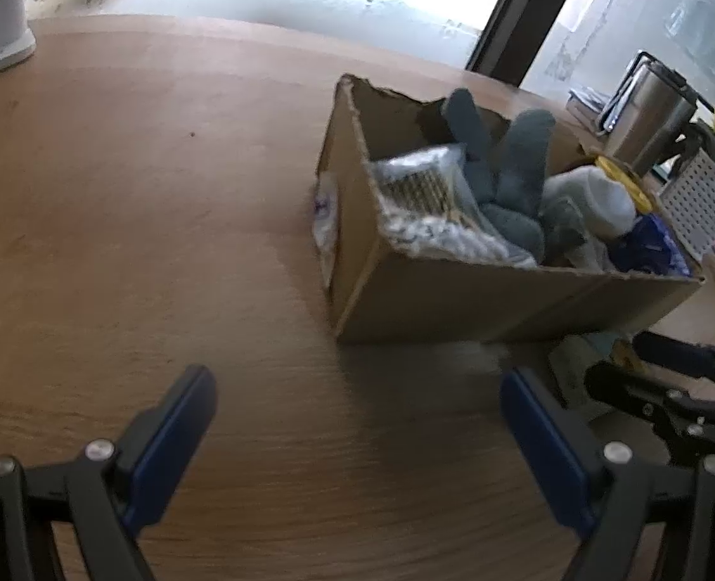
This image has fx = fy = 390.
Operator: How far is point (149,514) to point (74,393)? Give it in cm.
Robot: My estimate is 8.2 centimetres.
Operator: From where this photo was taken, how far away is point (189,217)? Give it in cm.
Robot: It's roughly 18.3 centimetres from the lens.
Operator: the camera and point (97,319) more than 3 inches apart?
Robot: yep
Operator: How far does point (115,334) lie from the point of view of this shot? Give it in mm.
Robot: Looks like 137 millimetres.
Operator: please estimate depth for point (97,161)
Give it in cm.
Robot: Roughly 18.3 centimetres from the viewpoint.
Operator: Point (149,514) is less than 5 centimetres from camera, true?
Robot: nope
